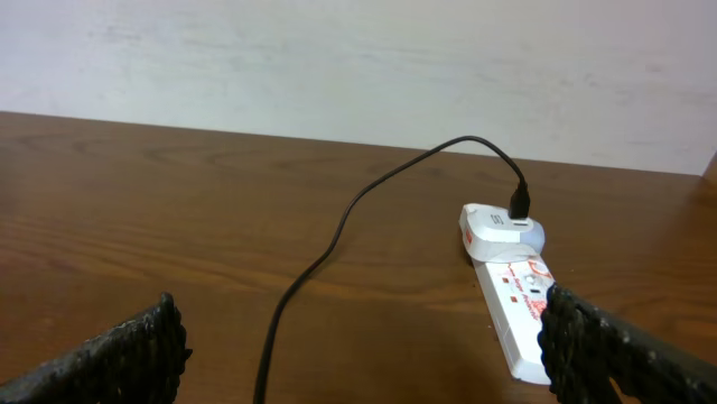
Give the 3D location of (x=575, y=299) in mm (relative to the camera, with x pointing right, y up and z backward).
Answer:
(52, -23, -86)

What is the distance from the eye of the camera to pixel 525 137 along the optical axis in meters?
0.598

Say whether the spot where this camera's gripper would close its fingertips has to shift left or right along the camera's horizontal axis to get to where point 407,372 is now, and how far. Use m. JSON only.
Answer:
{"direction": "right", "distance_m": 0.039}

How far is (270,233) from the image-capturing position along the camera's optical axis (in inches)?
15.71

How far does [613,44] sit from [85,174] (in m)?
0.762

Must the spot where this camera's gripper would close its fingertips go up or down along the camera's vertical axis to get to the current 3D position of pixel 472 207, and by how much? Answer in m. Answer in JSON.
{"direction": "up", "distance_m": 0.027}

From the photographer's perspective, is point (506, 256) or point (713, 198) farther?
point (713, 198)

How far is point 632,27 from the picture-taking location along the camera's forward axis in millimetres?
509

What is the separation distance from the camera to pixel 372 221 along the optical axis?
429mm

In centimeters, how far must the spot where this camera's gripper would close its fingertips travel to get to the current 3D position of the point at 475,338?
23.6

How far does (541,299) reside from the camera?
303mm

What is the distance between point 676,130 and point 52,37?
0.996 meters

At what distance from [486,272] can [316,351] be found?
168mm

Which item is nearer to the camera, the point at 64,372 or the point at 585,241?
the point at 64,372

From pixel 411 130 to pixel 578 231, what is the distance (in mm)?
287

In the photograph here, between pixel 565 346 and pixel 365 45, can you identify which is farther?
pixel 365 45

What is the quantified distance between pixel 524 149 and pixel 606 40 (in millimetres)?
187

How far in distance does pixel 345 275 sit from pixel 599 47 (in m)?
0.500

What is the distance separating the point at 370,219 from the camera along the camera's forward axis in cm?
43.3

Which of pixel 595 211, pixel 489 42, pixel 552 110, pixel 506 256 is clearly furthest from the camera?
pixel 552 110

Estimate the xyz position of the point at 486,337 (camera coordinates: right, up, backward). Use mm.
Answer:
(108, -112, -297)

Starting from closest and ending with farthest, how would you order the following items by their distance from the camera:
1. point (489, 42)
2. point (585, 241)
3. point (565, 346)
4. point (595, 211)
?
point (565, 346), point (585, 241), point (595, 211), point (489, 42)

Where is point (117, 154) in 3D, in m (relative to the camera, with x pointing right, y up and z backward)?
(-0.358, 0.069, -0.543)

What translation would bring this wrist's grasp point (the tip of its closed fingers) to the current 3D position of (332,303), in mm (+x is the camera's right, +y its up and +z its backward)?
(-20, -56, -224)

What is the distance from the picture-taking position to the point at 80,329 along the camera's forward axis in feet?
0.923

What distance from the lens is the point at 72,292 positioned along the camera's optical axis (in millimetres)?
313

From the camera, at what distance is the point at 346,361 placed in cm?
27.1
